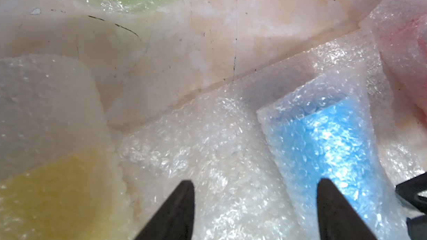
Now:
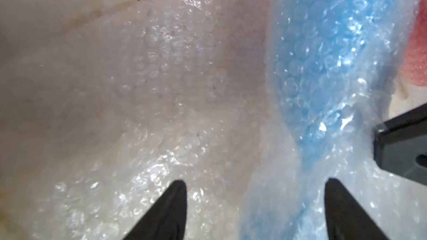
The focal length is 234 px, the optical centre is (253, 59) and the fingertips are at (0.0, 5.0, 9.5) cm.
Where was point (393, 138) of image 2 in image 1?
[419, 221]
